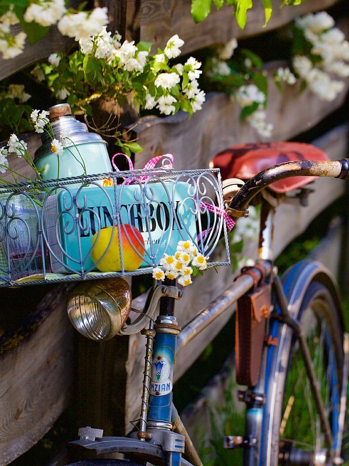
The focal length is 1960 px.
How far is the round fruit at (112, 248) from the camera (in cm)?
259.9
